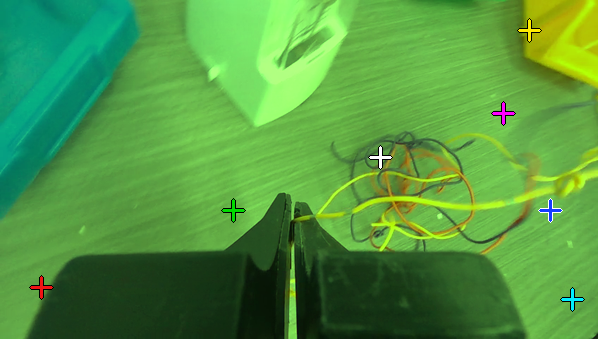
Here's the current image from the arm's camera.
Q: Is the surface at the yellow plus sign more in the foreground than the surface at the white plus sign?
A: Nope
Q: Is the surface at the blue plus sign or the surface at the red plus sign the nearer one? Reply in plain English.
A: Weighing the surface at the blue plus sign against the surface at the red plus sign for camera distance, the nearer is the surface at the red plus sign.
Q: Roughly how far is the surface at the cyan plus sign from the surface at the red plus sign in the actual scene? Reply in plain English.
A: The actual distance between the surface at the cyan plus sign and the surface at the red plus sign is close to 499 millimeters.
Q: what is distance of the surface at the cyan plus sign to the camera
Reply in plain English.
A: The surface at the cyan plus sign appears at a camera distance of 337 millimeters.
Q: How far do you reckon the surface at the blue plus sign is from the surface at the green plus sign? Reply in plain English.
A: Taking depth into account, the surface at the blue plus sign and the surface at the green plus sign are 365 millimeters apart.
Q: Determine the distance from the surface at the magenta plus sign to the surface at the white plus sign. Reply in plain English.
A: The estimated distance from the surface at the white plus sign to the surface at the magenta plus sign is 187 millimeters.
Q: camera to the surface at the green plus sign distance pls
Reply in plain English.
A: Looking through the camera, the surface at the green plus sign is about 244 millimeters away.
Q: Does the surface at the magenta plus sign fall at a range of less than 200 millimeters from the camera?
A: Nope
